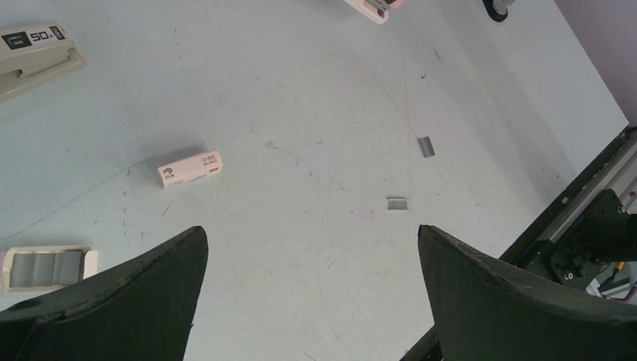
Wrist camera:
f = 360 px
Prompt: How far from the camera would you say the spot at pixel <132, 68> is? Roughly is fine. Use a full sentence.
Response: The depth of the spot at pixel <132, 68> is 35 centimetres.

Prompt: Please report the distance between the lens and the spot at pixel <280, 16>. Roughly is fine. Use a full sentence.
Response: The photo places the spot at pixel <280, 16> at a depth of 42 centimetres.

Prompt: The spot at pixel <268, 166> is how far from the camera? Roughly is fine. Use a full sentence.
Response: The estimated depth of the spot at pixel <268, 166> from the camera is 38 centimetres.

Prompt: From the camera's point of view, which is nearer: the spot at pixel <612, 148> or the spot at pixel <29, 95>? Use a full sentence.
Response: Depth-wise, of the spot at pixel <612, 148> and the spot at pixel <29, 95>, the nearer is the spot at pixel <29, 95>.

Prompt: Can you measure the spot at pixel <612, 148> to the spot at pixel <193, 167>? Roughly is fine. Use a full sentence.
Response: The straight-line distance between the spot at pixel <612, 148> and the spot at pixel <193, 167> is 68 centimetres.

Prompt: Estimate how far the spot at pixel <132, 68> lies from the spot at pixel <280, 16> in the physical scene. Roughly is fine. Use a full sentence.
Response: The segment joining the spot at pixel <280, 16> and the spot at pixel <132, 68> has a length of 17 centimetres.

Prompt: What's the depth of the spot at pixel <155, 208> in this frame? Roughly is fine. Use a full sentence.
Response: Seen from the camera, the spot at pixel <155, 208> lies at a depth of 33 centimetres.

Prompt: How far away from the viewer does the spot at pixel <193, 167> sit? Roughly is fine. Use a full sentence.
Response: The camera is separated from the spot at pixel <193, 167> by 32 centimetres.

